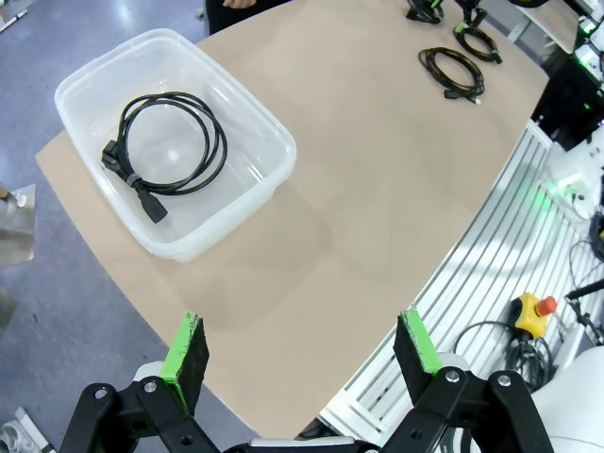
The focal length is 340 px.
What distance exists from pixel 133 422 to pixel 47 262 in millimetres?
1550

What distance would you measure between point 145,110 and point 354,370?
50.8 cm

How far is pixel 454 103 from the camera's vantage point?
630mm

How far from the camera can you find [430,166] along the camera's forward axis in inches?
21.94

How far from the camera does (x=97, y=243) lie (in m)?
0.421

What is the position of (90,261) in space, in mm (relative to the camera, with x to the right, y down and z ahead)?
(-883, 118, 1254)

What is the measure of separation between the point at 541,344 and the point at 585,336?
0.132m

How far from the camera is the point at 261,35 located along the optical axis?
610mm

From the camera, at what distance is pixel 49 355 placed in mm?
1088

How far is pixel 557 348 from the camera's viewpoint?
0.640m

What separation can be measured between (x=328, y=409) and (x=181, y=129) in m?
0.520

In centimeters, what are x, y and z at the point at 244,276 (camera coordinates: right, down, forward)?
(-7.2, 5.6, 44.2)

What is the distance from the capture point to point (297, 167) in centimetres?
51.1

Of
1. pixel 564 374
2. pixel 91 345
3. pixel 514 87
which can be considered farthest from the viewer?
pixel 91 345

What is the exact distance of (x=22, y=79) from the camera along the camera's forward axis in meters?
1.501

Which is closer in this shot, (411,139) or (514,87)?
(411,139)

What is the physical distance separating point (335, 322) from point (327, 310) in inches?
0.75

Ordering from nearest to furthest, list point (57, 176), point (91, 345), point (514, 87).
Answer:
point (57, 176) < point (514, 87) < point (91, 345)

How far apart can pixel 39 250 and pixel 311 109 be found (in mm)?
1392

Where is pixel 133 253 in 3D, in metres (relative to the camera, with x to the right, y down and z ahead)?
(-0.225, 0.026, 0.426)

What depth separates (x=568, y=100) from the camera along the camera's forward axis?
1.445 m

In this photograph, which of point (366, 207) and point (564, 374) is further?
point (366, 207)

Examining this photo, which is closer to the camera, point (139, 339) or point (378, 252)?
point (378, 252)
